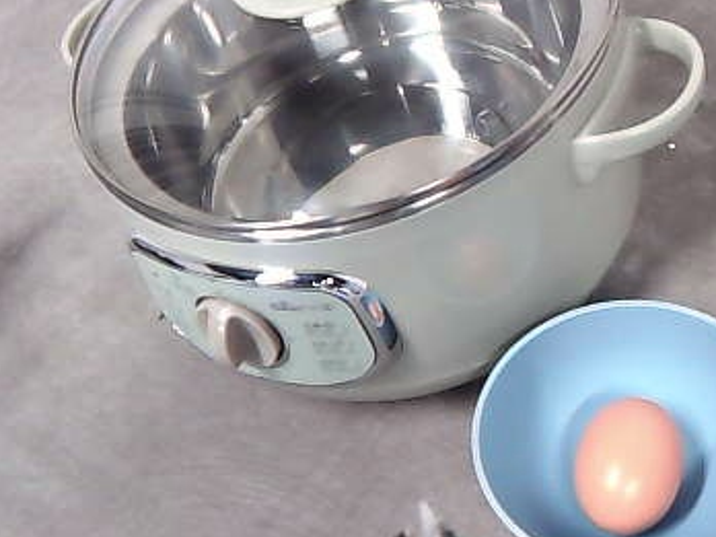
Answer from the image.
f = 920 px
Input: Measuring x from the photo's centre, increasing to the right, is the egg seen at <628, 463>'s horizontal error positive or negative?
Output: Positive.
Input: Is the egg seen at <628, 463> more or less of a hazard to an arm working on the right side of the view than to one on the left?
Output: More.
Input: If paint floods the photo upward from the bottom, does the handle seen at <597, 151> stay clear of it longer than the egg seen at <628, 463>?
Output: Yes.
